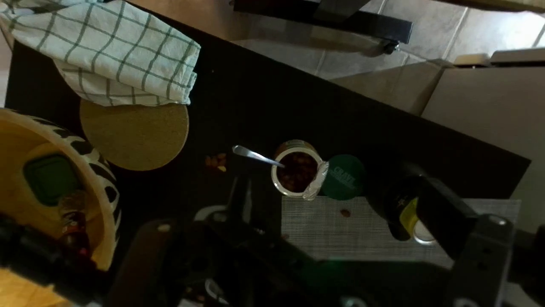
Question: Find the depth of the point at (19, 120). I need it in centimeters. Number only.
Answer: 38.9

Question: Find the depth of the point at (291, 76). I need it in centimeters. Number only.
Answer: 52.5

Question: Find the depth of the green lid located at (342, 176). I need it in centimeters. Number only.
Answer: 56.4

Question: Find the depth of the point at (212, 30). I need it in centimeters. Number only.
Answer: 118.5

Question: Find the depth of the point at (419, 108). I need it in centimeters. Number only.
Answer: 126.9

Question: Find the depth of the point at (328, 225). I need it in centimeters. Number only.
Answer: 59.4

